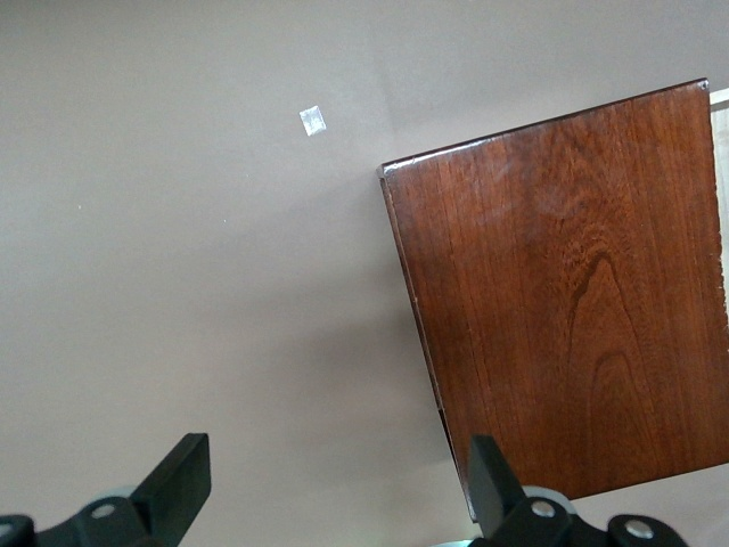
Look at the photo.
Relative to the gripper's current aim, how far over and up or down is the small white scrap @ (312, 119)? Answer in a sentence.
Slide 56 millimetres left and 218 millimetres up.

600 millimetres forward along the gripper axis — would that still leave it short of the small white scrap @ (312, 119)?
No

